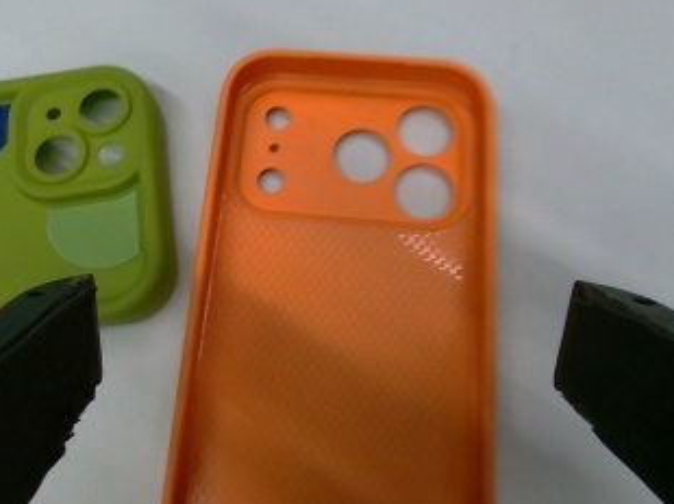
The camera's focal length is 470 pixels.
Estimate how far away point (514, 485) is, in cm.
11.2
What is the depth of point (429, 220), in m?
0.13
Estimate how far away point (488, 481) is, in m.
0.11
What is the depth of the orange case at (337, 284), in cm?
12.1
